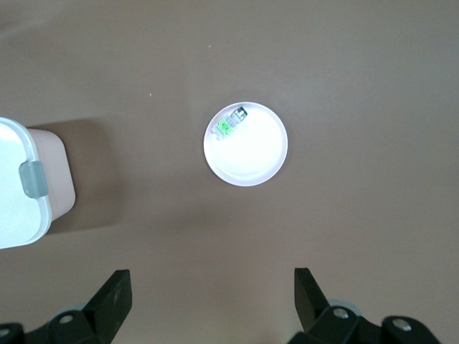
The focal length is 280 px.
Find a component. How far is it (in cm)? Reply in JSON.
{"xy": [231, 122], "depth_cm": 59.4}
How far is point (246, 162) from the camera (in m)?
0.63
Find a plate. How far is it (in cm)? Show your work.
Location: (251, 154)
Edge pixels: (245, 102), (245, 186)
Apparent span = 186 - 102 = 84 px
True span ≈ 18.7 cm
Distance = focal length × true span / apparent span = 280 × 18.7 / 84 = 62.3 cm
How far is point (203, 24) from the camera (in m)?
0.59
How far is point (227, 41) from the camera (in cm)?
59.7
